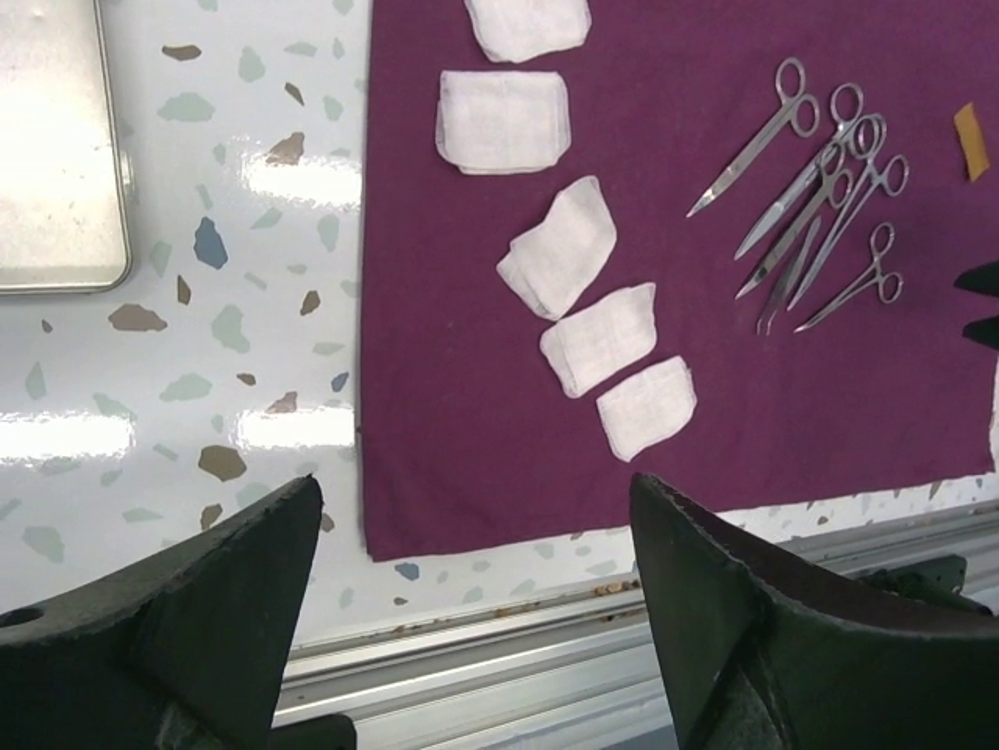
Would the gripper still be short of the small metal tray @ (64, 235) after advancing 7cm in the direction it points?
Yes
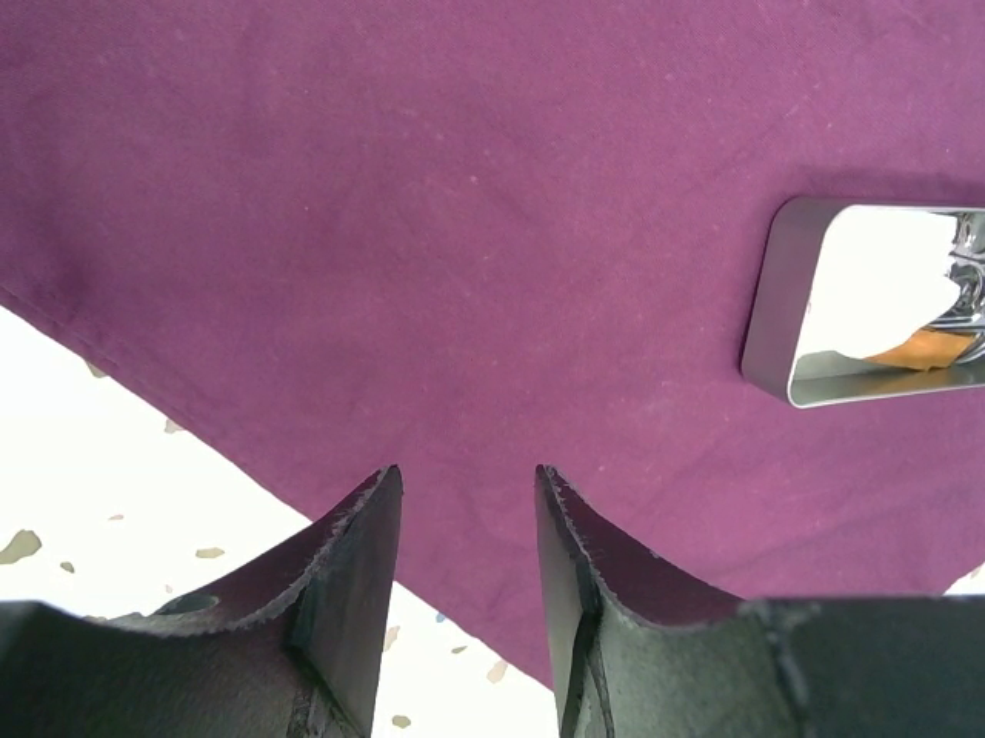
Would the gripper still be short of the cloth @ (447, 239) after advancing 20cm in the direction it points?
No
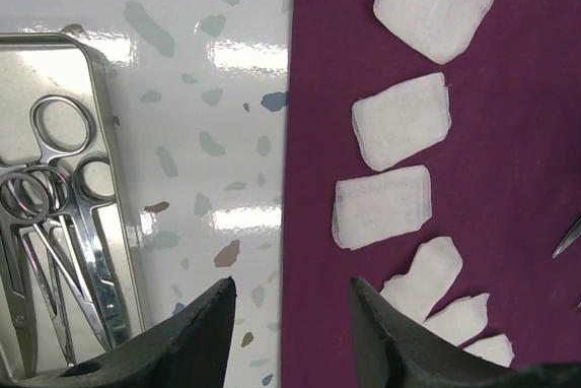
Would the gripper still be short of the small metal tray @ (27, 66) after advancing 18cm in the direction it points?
No
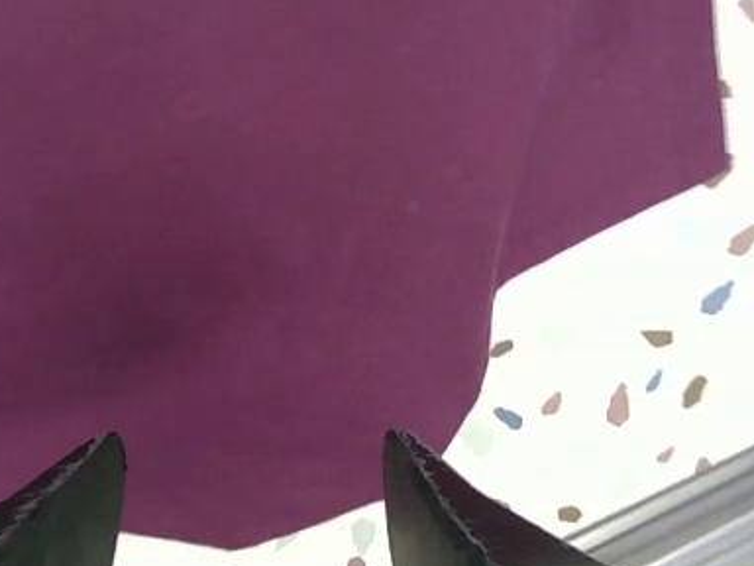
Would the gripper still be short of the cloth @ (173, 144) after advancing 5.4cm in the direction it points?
Yes
